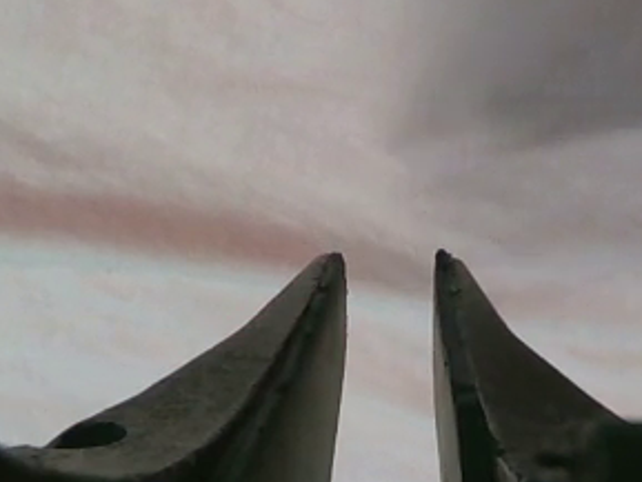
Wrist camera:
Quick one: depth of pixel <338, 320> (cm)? 15.2 cm
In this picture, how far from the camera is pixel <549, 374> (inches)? 3.7 in
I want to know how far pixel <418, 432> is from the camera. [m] 0.239 m
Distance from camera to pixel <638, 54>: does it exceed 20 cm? Nope
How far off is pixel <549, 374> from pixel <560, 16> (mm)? 73 mm
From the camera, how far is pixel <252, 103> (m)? 0.169 m
